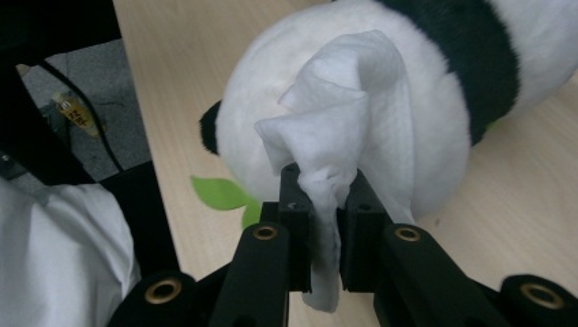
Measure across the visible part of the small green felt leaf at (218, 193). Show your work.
Physical size ≈ 2.4 cm
Opposite edges: (217, 209), (220, 179)
Apparent size = √((220 − 217)² + (209 − 179)²) = 30 px
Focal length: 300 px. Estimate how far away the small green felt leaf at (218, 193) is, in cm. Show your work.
Distance = focal length × physical size / apparent size = 300 × 2.4 / 30 = 24.0 cm
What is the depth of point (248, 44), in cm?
30.9
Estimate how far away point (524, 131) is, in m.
0.222
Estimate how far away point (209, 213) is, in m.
0.223
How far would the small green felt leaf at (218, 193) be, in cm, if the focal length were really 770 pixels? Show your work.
Distance = focal length × physical size / apparent size = 770 × 2.4 / 30 = 61.6 cm
